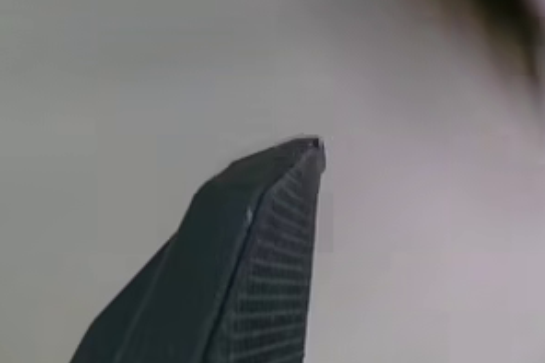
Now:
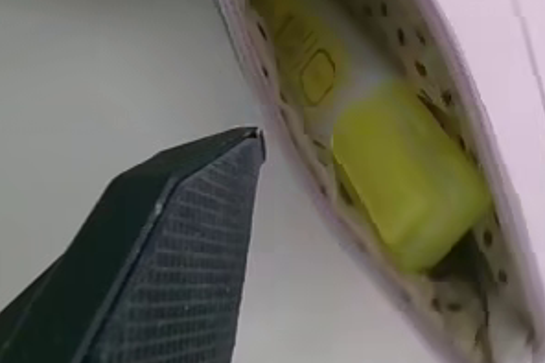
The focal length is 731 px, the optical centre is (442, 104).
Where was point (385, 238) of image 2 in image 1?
moved
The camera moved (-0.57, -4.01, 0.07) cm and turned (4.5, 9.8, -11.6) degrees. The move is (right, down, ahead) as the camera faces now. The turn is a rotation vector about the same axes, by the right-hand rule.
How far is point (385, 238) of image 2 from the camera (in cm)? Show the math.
Same point in image 1: it moved, so can't triangulate
Depth: about 16.9 cm
